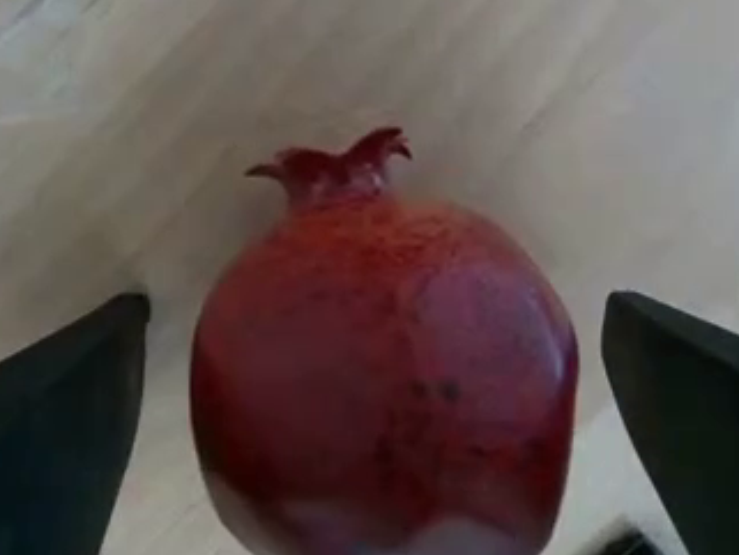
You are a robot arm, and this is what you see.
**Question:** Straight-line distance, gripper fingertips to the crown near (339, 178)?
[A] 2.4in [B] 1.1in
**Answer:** B

